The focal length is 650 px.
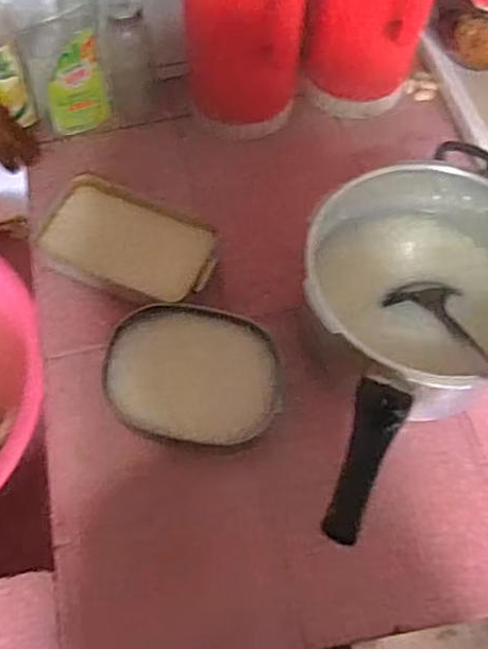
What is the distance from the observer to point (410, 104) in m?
0.831

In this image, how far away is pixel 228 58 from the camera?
0.720 meters

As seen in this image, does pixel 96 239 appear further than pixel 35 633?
Yes

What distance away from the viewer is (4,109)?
73.3cm

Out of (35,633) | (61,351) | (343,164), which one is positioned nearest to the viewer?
(35,633)

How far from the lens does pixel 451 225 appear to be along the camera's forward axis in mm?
666

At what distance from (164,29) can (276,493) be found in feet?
1.761

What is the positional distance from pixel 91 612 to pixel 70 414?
174mm

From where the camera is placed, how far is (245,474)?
0.631 metres

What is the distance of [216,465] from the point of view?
63.3 centimetres

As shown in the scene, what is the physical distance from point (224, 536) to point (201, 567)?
1.31 inches

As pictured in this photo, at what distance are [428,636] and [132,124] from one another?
1.022 meters

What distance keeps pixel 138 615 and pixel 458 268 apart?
43.2 cm

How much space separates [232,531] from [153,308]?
8.83 inches

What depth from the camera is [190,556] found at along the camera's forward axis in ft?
2.013

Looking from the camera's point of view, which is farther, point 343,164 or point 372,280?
point 343,164

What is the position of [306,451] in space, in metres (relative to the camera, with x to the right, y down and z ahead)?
(0.055, 0.115, 0.630)

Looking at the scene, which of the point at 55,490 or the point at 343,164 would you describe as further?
the point at 343,164

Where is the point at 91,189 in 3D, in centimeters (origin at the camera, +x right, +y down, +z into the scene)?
(-18.0, -16.0, 73.7)

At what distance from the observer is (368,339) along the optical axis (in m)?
0.605

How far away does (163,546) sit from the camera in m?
0.614

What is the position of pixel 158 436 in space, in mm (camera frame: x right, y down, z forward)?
(-84, 105, 634)

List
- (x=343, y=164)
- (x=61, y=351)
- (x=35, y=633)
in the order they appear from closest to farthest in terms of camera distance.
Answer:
(x=35, y=633)
(x=61, y=351)
(x=343, y=164)
